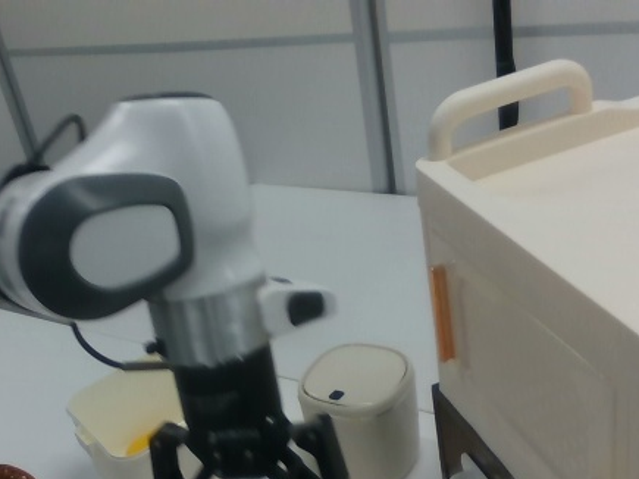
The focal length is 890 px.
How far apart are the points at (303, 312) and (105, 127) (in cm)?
18.6
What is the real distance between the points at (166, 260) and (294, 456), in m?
0.20
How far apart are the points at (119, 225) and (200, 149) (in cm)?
7.9
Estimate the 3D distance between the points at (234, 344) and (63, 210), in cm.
15.1
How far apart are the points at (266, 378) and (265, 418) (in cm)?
2.8
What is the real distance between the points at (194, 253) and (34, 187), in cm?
10.9
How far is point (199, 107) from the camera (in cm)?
55.9
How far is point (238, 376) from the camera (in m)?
0.61
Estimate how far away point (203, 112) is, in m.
0.56
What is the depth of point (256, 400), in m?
0.62
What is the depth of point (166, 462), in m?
0.68
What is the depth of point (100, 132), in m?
0.55
